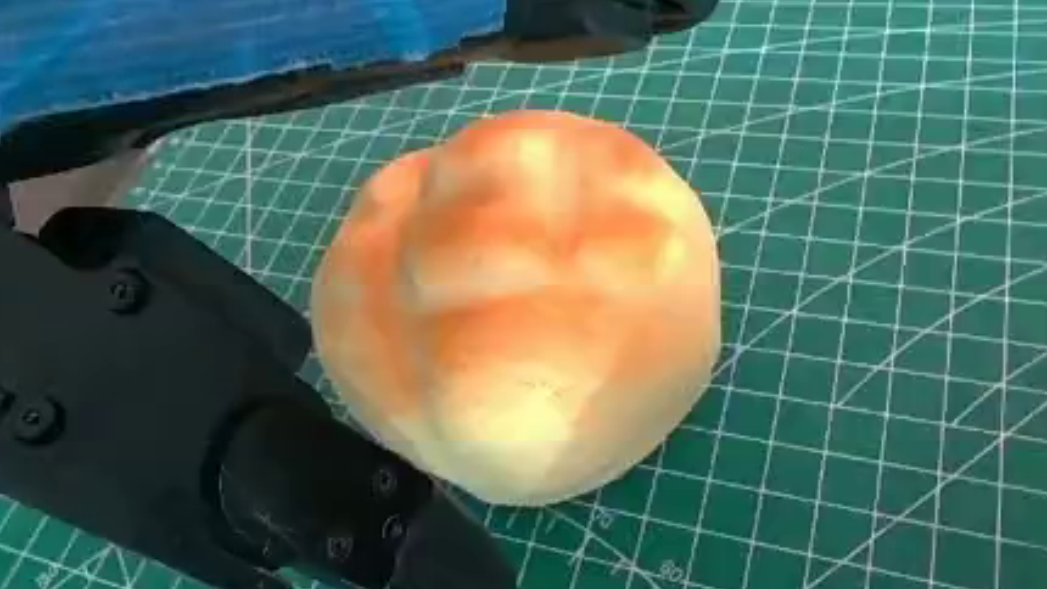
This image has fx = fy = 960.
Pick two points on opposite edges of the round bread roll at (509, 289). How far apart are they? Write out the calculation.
Actual size: about 7.4 cm
Edge pixels: (387, 167), (663, 442)
Size in the image = sqrt((663 - 387)^2 + (442 - 167)^2) = 390 px
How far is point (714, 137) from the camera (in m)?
0.229
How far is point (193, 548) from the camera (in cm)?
8.6
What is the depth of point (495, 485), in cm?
16.3
